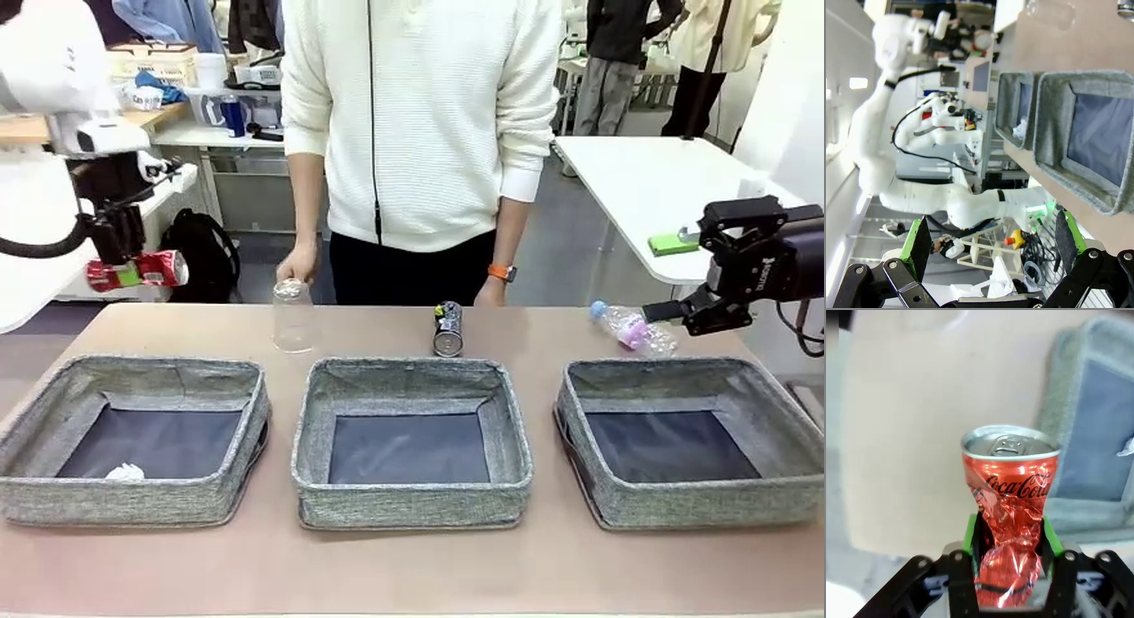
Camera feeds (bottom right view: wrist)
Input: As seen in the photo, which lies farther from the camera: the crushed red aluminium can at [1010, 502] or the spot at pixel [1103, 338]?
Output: the spot at pixel [1103, 338]
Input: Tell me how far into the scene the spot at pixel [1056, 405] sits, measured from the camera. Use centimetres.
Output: 25.5 cm
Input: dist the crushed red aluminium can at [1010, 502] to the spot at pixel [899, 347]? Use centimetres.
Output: 25.0 cm
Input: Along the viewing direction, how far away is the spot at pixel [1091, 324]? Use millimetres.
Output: 195 mm
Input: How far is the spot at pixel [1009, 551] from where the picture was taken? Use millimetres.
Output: 128 mm
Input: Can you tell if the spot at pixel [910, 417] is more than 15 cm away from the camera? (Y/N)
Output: Y
